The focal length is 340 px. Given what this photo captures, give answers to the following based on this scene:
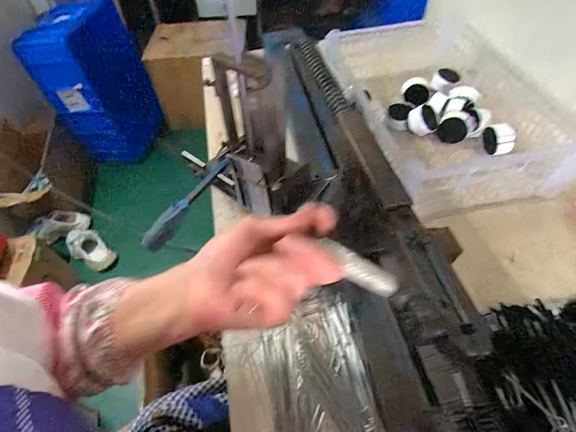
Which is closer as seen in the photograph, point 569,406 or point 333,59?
point 569,406

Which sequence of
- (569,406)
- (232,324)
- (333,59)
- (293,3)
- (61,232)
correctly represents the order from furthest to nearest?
(293,3), (61,232), (333,59), (569,406), (232,324)

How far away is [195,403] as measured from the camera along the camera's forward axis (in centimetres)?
44.6

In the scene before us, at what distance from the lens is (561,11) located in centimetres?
56.2

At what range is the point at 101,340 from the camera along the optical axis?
28.1 centimetres

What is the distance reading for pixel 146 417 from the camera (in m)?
0.428

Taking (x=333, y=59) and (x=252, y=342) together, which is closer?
(x=252, y=342)

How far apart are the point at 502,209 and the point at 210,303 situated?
1.550 feet

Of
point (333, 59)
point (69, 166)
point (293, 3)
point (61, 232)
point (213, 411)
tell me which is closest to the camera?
point (213, 411)

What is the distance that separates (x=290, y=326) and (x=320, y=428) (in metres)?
0.113

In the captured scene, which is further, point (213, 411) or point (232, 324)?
point (213, 411)

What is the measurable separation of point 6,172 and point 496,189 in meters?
1.503

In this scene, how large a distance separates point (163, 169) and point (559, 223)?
1.147 meters

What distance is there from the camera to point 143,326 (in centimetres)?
26.3

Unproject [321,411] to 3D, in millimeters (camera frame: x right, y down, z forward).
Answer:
(35, 214, 368)

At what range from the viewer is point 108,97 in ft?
3.430

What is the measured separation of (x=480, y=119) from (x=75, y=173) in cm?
130.3

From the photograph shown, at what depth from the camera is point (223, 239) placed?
0.845ft

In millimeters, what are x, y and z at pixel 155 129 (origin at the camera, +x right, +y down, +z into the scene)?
(-426, -274, 1046)

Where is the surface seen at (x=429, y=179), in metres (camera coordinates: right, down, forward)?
(0.183, -0.047, 0.446)

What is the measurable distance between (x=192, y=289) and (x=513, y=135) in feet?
1.796

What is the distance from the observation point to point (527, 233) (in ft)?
1.631

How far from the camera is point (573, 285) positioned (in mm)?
446
